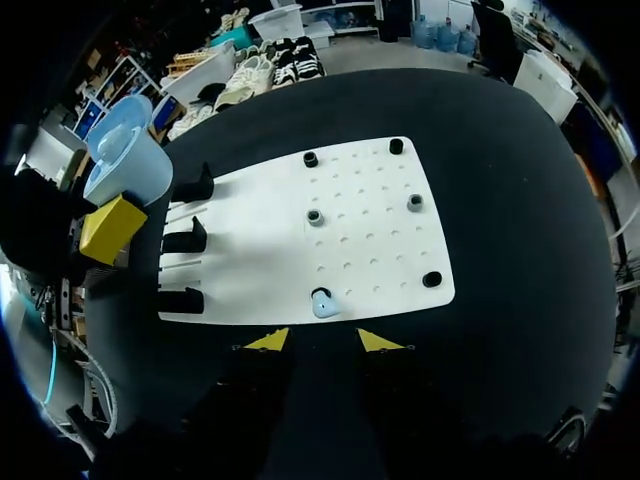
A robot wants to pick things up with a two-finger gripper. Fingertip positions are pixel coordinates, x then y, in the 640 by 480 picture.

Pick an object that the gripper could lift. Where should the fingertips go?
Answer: [[167, 259], [222, 225]]

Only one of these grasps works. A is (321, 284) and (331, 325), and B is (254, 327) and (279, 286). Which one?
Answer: A

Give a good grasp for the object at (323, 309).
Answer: [[305, 311], [354, 294]]

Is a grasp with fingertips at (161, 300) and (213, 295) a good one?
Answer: Yes

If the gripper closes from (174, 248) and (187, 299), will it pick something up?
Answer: No

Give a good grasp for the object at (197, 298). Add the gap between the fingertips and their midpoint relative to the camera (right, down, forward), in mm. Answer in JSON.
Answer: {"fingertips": [[184, 281], [185, 324]], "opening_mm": 43, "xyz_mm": [-138, 52, 171]}

